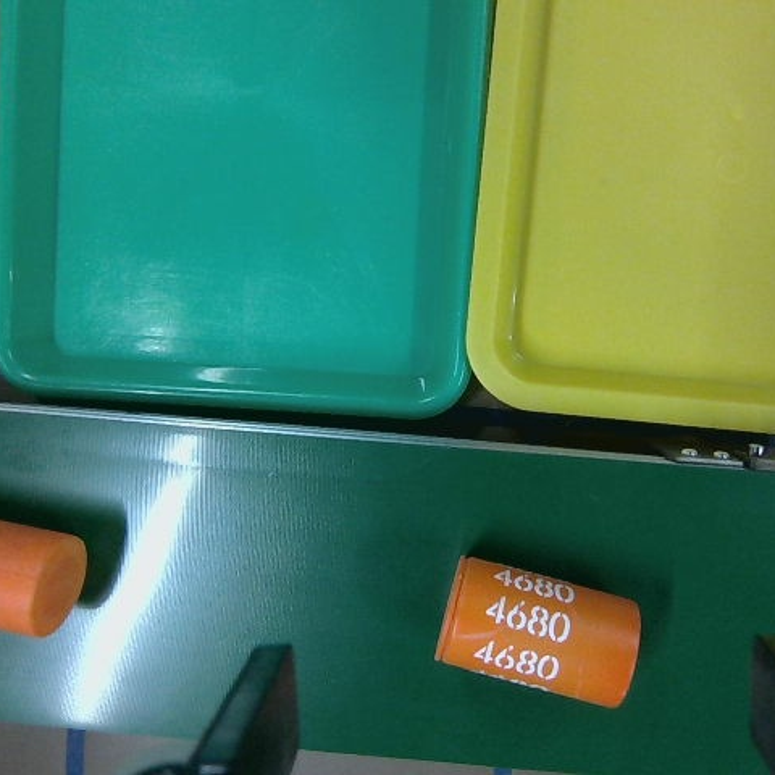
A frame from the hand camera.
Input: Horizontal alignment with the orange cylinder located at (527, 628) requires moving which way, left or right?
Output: Right.
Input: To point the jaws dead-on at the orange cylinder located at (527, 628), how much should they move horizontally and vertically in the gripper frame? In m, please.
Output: 0.015 m right, 0.063 m down.
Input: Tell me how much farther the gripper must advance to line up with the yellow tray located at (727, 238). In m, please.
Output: 0.256 m.
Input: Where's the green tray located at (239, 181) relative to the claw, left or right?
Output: Left.
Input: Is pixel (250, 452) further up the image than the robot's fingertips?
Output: Yes.
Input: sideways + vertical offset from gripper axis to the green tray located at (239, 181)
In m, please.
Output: 0.134 m left, 0.141 m up.
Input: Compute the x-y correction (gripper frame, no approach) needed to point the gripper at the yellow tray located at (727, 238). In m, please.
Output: 0.128 m right, 0.110 m up.
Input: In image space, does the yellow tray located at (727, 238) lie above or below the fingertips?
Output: Above.
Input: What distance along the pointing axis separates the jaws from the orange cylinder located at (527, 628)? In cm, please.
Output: 15.6 cm.
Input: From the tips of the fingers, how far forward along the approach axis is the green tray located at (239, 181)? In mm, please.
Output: 263 mm.
